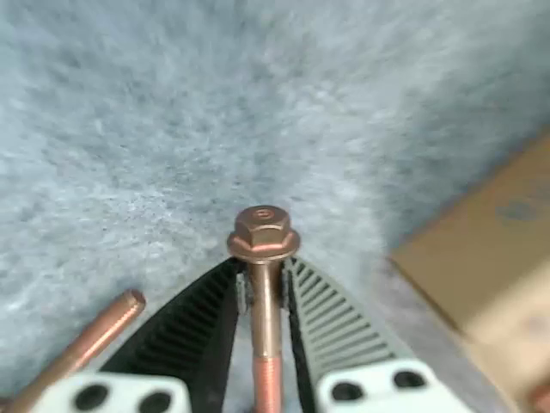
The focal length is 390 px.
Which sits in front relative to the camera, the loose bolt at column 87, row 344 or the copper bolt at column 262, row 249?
copper bolt
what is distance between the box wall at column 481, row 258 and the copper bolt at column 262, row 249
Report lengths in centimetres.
7.2
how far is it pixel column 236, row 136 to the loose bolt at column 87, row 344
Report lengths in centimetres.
9.2
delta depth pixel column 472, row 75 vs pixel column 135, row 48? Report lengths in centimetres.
2.0
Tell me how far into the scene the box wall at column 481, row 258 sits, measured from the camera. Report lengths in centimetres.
12.6
